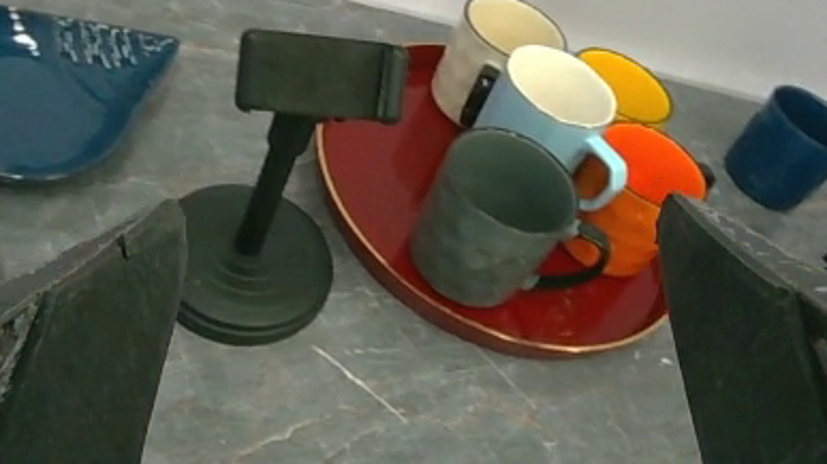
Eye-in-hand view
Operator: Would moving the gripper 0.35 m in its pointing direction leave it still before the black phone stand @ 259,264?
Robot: no
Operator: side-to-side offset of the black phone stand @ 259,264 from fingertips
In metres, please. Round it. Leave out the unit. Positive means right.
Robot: -0.10
